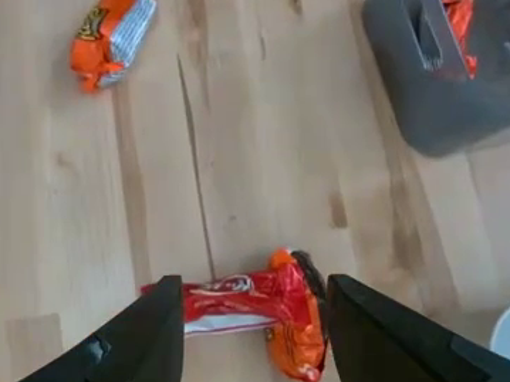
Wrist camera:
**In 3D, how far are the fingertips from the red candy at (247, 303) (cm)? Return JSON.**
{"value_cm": 13.5}

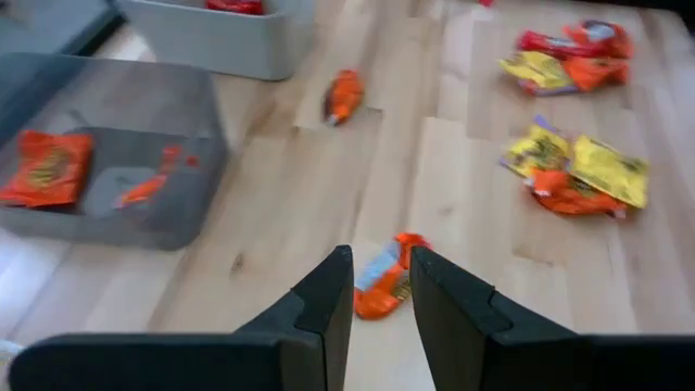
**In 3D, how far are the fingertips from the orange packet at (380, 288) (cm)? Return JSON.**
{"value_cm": 15.6}

